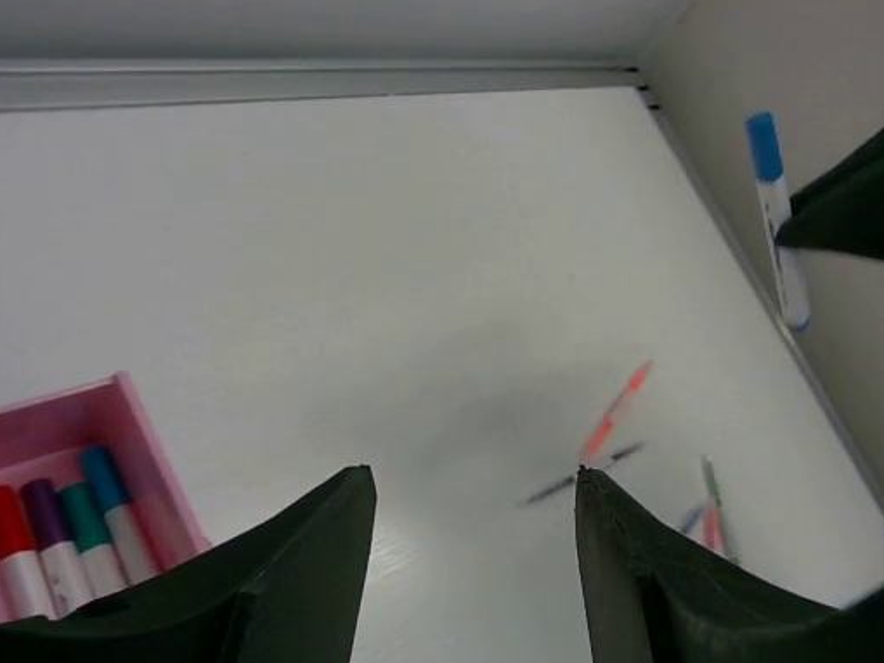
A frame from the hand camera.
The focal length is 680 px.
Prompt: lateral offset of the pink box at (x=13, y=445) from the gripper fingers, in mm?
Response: Left 193 millimeters

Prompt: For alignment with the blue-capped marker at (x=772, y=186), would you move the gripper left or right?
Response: Right

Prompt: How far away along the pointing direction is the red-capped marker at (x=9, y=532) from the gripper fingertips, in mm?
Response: 57 millimeters

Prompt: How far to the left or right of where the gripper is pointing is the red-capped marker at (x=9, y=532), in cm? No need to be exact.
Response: Left 20 centimeters

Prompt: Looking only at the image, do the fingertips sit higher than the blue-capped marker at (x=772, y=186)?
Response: No

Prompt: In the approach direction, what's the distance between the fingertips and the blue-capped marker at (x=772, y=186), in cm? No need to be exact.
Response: 21 centimeters

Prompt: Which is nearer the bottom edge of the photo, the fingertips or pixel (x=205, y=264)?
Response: The fingertips

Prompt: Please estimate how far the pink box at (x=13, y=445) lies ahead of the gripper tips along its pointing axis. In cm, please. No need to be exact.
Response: 8 centimeters

